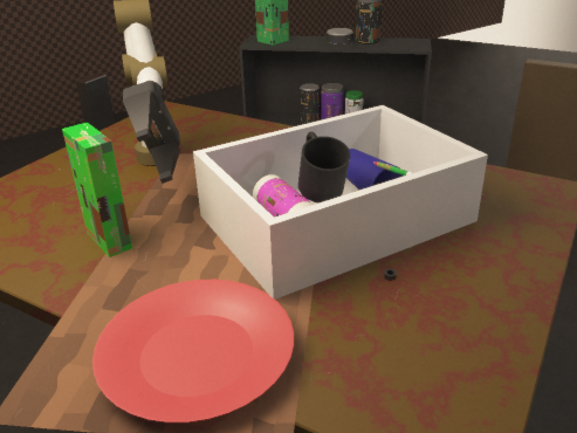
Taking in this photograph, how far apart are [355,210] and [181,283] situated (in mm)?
256

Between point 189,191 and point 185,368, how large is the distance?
1.452 ft

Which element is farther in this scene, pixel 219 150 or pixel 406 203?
pixel 219 150

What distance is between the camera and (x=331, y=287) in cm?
80.5

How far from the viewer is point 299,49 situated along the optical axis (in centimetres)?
177.9

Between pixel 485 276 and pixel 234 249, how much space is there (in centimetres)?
36.6

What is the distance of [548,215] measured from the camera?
3.115 feet

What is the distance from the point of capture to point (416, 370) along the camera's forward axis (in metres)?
0.670

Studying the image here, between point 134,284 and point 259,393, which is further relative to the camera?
point 134,284

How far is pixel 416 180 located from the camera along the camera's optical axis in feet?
2.696

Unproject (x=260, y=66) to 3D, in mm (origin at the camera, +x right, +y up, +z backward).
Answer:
(-98, 524, -1987)

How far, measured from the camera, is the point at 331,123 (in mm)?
1014

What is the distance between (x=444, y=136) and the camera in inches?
37.09

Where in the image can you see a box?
(98, 187)

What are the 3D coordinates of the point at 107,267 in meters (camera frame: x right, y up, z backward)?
(-0.270, -0.076, -0.859)

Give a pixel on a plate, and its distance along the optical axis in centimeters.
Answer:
(193, 350), 70.1 centimeters

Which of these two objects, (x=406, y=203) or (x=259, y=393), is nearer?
(x=259, y=393)

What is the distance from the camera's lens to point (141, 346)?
0.707 metres

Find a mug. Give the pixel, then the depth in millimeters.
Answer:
[323,157], 936 millimeters

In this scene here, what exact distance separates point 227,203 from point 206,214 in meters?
0.119
